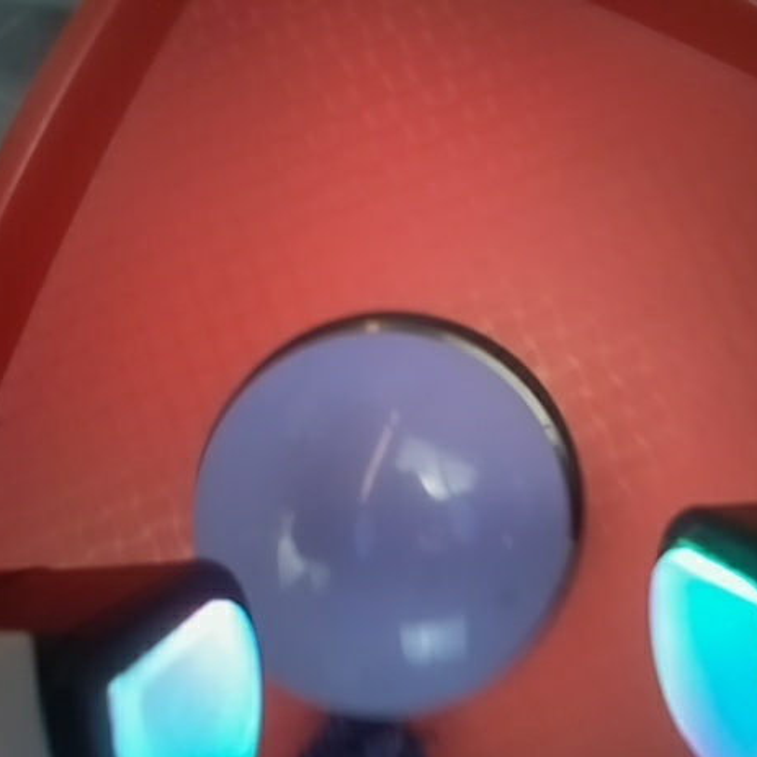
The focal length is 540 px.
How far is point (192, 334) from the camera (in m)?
0.129
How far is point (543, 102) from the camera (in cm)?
13.5
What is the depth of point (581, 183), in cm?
13.4
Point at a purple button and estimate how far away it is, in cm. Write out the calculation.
Position in the image: (393, 540)
Edge pixels: (292, 347), (493, 678)
Size in pixels = √((493 - 292)² + (678 - 347)²) = 387 px
Actual size ≈ 7.0 cm
Depth = focal length · actual size / size in pixels = 540 · 7.0 / 387 = 9.8 cm
